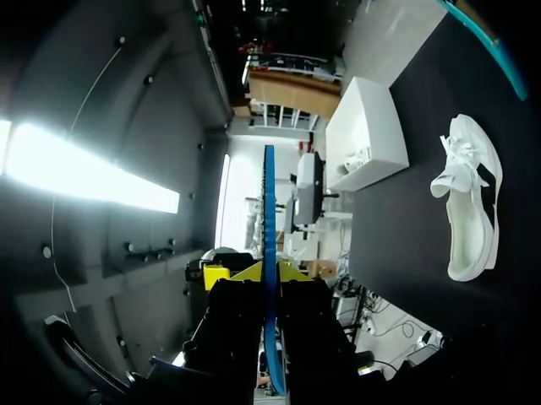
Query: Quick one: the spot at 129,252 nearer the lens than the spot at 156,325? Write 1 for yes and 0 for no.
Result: 1
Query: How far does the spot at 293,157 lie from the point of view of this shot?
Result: About 494 cm.
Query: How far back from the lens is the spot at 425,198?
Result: About 32 cm.
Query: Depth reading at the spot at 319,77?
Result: About 279 cm.
